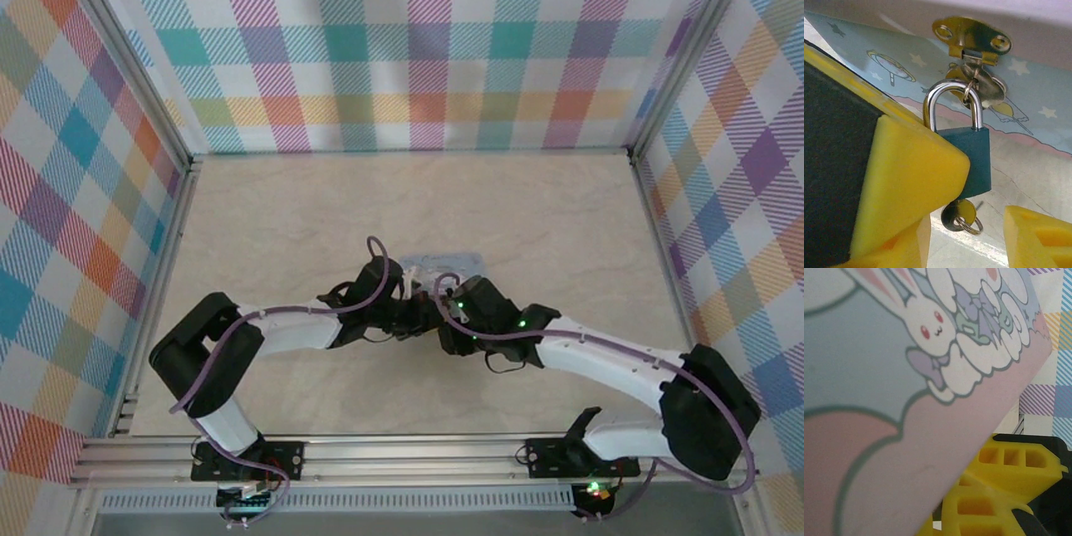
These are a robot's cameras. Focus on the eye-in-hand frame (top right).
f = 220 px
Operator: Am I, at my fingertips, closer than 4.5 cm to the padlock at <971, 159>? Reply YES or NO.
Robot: YES
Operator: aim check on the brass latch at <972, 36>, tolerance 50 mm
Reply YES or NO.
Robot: NO
